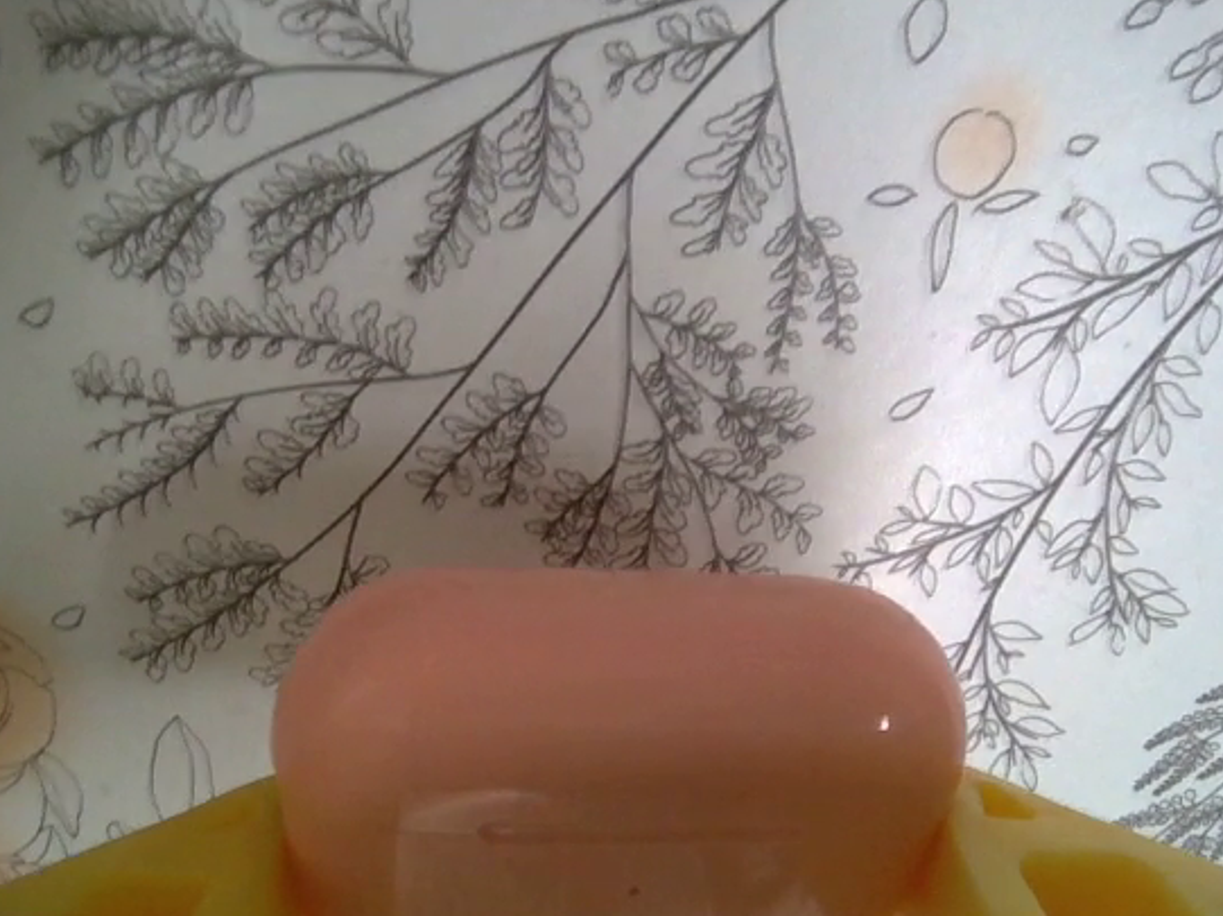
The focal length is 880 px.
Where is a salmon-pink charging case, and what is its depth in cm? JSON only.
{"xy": [564, 779], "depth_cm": 6.5}
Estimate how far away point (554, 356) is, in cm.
9.7
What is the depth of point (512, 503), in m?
0.103
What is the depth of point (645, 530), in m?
0.106
